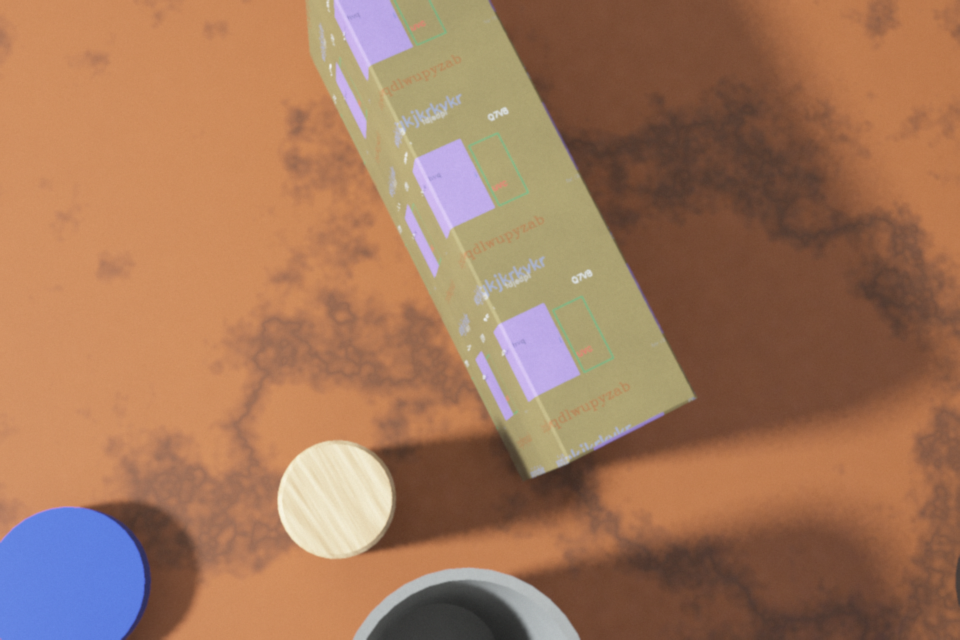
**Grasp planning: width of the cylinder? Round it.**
~3 cm

